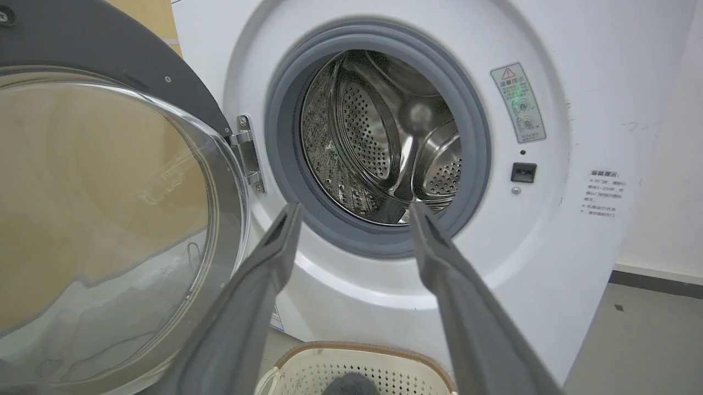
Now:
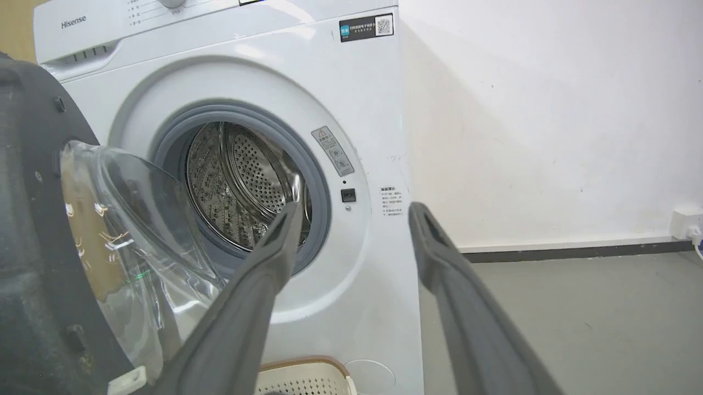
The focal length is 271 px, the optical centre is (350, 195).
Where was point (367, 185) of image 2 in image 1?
[569, 162]
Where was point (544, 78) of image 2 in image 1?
out of view
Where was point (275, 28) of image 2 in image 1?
out of view
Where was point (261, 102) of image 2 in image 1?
[423, 22]
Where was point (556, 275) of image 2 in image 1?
out of view
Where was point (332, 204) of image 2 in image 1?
[490, 181]
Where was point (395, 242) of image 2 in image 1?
[582, 252]
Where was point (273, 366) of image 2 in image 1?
[363, 347]
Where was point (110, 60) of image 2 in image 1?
out of view
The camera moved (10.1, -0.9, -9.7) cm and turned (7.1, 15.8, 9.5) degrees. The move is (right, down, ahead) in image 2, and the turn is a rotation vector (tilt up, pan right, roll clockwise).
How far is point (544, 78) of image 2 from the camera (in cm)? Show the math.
In image 1: out of view, so can't triangulate
Depth ≈ 72.7 cm
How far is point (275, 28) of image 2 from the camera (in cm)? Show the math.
In image 1: out of view, so can't triangulate
Depth ≈ 34.9 cm
